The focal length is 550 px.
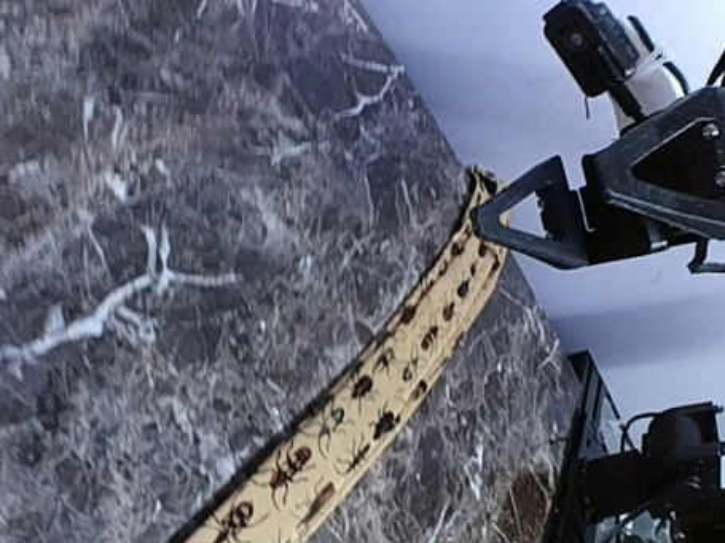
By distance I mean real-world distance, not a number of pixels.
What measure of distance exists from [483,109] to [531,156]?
0.078 meters

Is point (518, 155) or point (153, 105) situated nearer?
point (153, 105)

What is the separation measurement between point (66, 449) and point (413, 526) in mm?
205

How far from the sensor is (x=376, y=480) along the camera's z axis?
0.291m

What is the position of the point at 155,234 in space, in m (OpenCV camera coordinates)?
(-0.098, -0.018, 0.245)

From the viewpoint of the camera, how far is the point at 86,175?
22.6 centimetres

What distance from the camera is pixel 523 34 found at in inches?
21.78

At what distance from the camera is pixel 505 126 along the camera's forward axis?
1.978 ft

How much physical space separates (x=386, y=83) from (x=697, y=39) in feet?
1.109

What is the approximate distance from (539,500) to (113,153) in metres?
0.412

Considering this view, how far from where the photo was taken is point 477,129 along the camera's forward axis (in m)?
0.619

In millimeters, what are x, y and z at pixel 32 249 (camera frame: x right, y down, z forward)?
(-134, -10, 194)

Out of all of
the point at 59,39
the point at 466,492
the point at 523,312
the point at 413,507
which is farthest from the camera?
the point at 523,312

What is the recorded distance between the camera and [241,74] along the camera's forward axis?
34.0 centimetres

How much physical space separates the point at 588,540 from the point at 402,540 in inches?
10.32

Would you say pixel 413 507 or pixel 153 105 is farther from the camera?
pixel 413 507

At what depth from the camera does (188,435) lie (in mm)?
218

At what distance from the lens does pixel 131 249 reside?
233mm

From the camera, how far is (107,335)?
0.208 m

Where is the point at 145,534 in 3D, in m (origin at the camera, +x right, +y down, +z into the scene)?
(-0.085, 0.101, 0.184)

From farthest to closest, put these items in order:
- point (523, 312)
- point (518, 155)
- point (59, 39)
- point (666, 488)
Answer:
point (518, 155) → point (523, 312) → point (666, 488) → point (59, 39)

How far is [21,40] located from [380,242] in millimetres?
265

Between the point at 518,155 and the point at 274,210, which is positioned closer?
the point at 274,210
